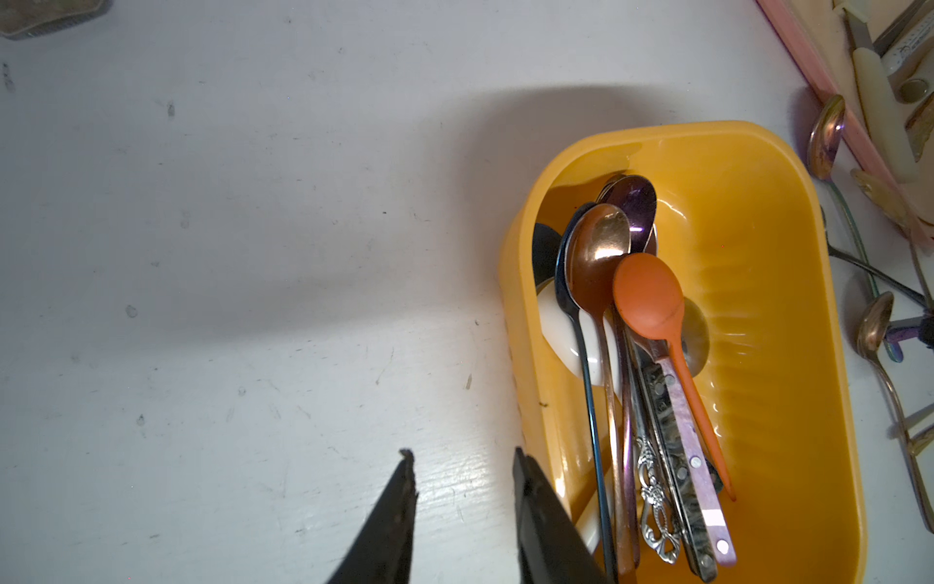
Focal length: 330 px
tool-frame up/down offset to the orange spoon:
up by 0.9 centimetres
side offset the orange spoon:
right by 9.7 centimetres
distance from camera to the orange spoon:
17.3 centimetres
